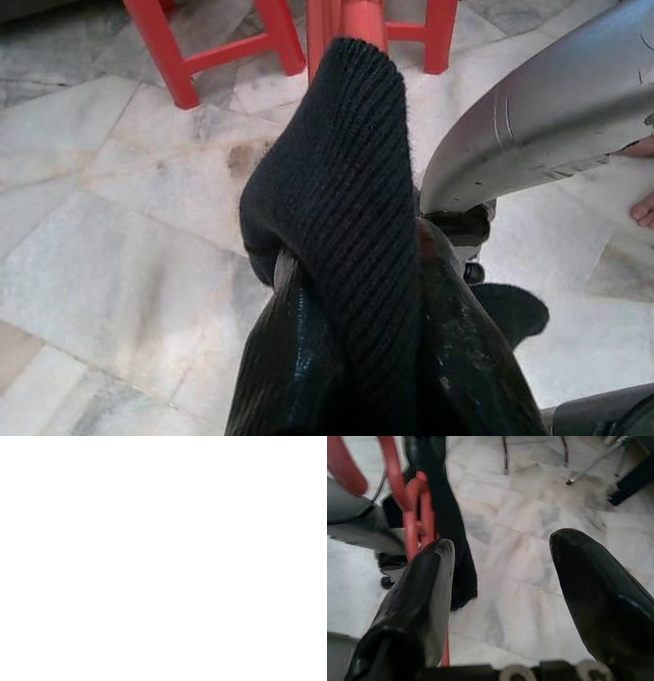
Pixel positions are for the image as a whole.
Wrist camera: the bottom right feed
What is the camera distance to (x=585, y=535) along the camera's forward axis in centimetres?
8.4

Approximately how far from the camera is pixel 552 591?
101.0 cm

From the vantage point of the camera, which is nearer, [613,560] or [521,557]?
[613,560]

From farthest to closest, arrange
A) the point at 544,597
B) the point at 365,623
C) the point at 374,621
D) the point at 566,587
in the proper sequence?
the point at 544,597 → the point at 365,623 → the point at 566,587 → the point at 374,621

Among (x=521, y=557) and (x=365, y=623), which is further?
(x=521, y=557)

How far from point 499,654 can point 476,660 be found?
99mm

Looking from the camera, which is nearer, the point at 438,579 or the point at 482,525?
the point at 438,579

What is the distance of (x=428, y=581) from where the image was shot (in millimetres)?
63

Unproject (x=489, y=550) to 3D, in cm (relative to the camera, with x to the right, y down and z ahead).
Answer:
(0.0, -3.0, 104.4)

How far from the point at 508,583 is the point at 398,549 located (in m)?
0.60

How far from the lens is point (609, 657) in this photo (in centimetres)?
6.6

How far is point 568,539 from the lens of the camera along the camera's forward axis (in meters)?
0.09

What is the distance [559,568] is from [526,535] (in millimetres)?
1046

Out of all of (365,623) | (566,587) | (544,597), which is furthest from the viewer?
(544,597)

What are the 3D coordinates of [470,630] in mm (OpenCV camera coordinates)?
(-82, 313, 872)

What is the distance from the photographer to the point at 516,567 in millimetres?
1030

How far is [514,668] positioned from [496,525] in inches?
42.44

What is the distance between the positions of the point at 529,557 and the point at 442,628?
3.341ft

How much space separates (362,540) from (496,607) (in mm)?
666

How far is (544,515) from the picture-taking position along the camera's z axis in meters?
1.20

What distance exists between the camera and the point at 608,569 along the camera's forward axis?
63 millimetres

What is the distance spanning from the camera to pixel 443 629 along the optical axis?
0.08 meters

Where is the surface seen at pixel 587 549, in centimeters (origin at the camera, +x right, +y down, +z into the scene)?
(3.4, -0.2, 7.3)
